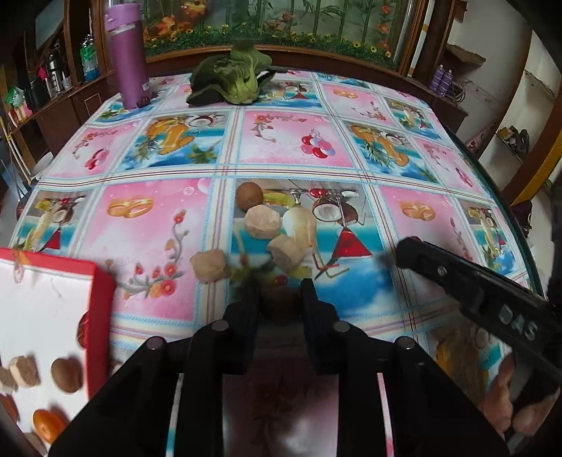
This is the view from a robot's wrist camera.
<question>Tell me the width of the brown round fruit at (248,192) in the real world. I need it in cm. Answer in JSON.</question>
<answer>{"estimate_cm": 2.1}</answer>
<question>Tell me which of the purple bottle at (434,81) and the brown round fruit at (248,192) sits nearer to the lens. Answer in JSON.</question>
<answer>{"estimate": "brown round fruit"}</answer>
